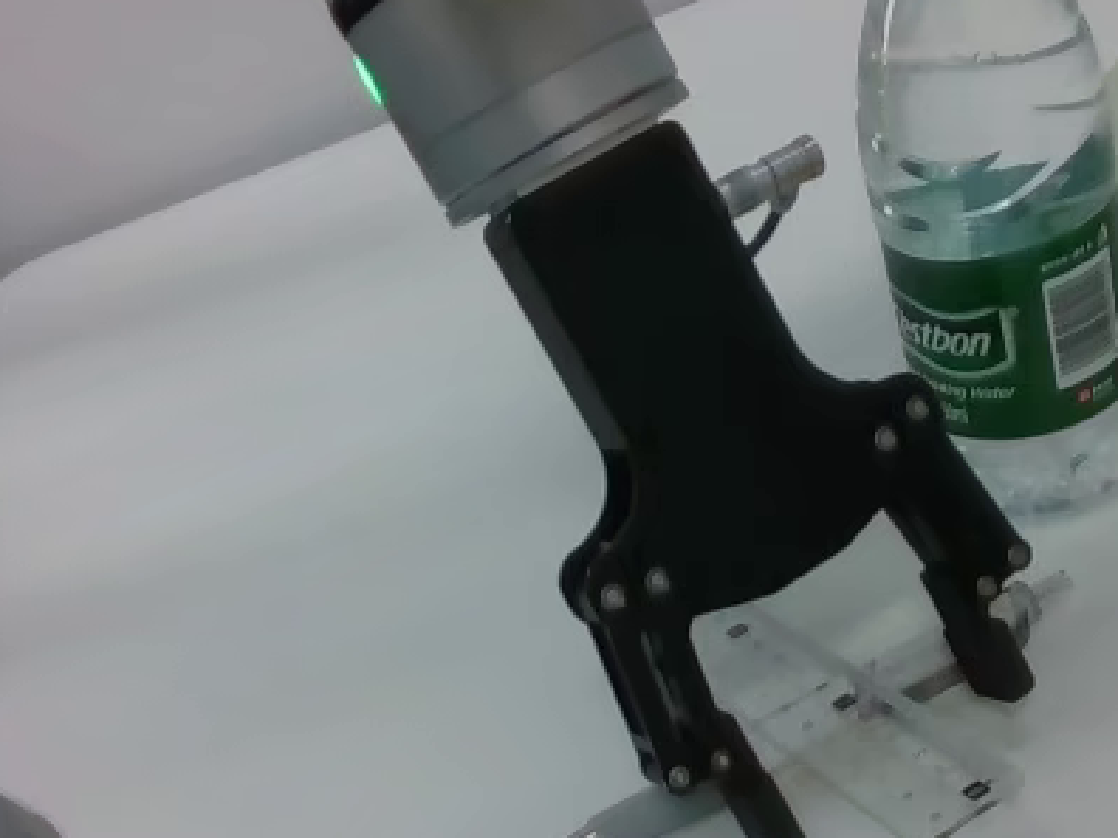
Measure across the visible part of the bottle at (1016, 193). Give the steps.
Actual size ≈ 5.8 cm
Edges: (871, 210), (1115, 183)
Apparent size = sqrt((1115 - 871)^2 + (210 - 183)^2) = 245 px
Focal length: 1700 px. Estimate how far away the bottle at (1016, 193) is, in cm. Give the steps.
Distance from the camera = focal length * actual size / apparent size = 1700 * 5.8 / 245 = 40.2 cm
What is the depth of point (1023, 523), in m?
0.455
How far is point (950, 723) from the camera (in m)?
0.403
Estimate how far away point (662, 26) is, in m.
0.834
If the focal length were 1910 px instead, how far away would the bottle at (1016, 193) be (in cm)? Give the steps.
Distance from the camera = focal length * actual size / apparent size = 1910 * 5.8 / 245 = 45.2 cm
